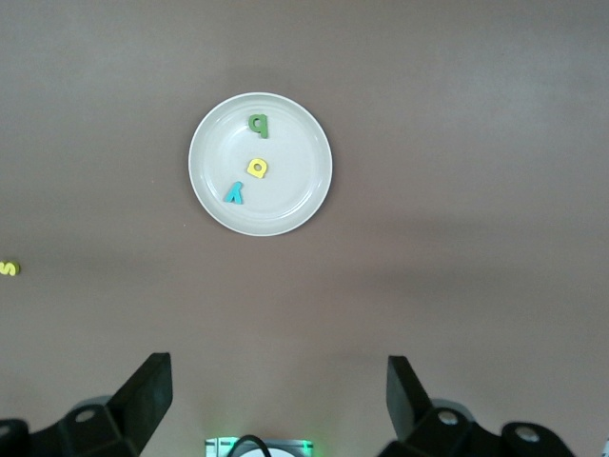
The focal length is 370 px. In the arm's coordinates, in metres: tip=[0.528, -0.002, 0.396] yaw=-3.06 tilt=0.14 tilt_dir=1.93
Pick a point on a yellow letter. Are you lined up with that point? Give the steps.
Yellow letter: pixel (257, 168)
Spot straight below the gripper: (286, 205)
Gap right in the picture ≈ -0.042 m
Gap up in the picture ≈ 0.055 m
Picture right, in the arm's axes = (cos(yaw), sin(yaw)) = (cos(-3.06), sin(-3.06)) = (-0.997, -0.082)
Picture up, in the arm's axes = (-sin(yaw), cos(yaw)) = (0.082, -0.997)
Move = gap right × picture right + gap up × picture up = -0.042 × (-0.997, -0.082) + 0.055 × (0.082, -0.997) = (0.046, -0.051) m
Goal = tip + move = (0.528, -0.002) + (0.046, -0.051) = (0.574, -0.053) m
Distance to move = √(0.046² + (-0.051)²) = 0.069 m
Lined up (within 0.02 m)? 0.069 ≥ 0.02, so no
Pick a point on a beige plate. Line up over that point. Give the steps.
Beige plate: pixel (295, 190)
Spot straight below the gripper: (286, 205)
Gap right in the picture ≈ 0.013 m
Gap up in the picture ≈ 0.022 m
Picture right, in the arm's axes = (cos(yaw), sin(yaw)) = (cos(-3.06), sin(-3.06)) = (-0.997, -0.082)
Picture up, in the arm's axes = (-sin(yaw), cos(yaw)) = (0.082, -0.997)
Move = gap right × picture right + gap up × picture up = 0.013 × (-0.997, -0.082) + 0.022 × (0.082, -0.997) = (-0.011, -0.023) m
Goal = tip + move = (0.528, -0.002) + (-0.011, -0.023) = (0.517, -0.025) m
Distance to move = √((-0.011)² + (-0.023)²) = 0.025 m
Lined up before the move (within 0.02 m)? 0.025 ≥ 0.02, so no
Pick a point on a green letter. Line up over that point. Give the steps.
Green letter: pixel (257, 124)
Spot straight below the gripper: (286, 205)
Gap right in the picture ≈ -0.039 m
Gap up in the picture ≈ 0.117 m
Picture right, in the arm's axes = (cos(yaw), sin(yaw)) = (cos(-3.06), sin(-3.06)) = (-0.997, -0.082)
Picture up, in the arm's axes = (-sin(yaw), cos(yaw)) = (0.082, -0.997)
Move = gap right × picture right + gap up × picture up = -0.039 × (-0.997, -0.082) + 0.117 × (0.082, -0.997) = (0.048, -0.113) m
Goal = tip + move = (0.528, -0.002) + (0.048, -0.113) = (0.576, -0.115) m
Distance to move = √(0.048² + (-0.113)²) = 0.123 m
Lined up before the move (within 0.02 m)? 0.123 ≥ 0.02, so no
